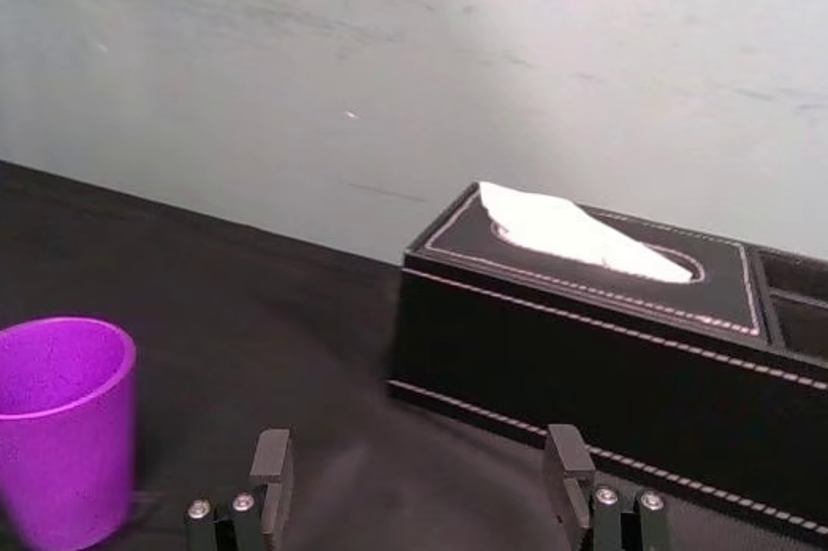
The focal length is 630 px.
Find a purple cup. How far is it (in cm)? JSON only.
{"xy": [46, 428], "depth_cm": 21.5}
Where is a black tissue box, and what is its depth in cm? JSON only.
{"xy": [627, 344], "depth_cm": 28.8}
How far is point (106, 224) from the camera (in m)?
0.531
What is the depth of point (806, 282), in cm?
36.1
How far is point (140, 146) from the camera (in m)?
0.918
